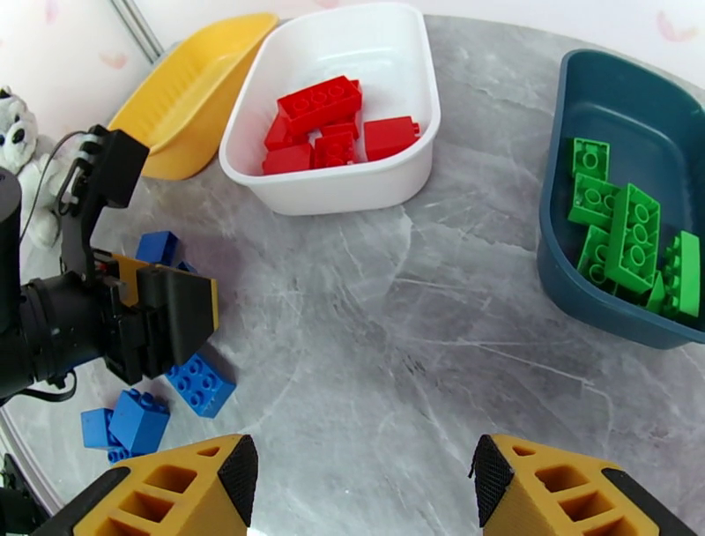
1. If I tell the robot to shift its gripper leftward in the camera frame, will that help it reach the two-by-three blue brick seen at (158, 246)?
yes
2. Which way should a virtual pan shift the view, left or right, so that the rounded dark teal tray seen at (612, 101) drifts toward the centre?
right
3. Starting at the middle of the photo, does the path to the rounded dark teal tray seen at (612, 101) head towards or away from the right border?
towards
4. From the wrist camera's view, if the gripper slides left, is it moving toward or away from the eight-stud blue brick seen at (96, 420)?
toward
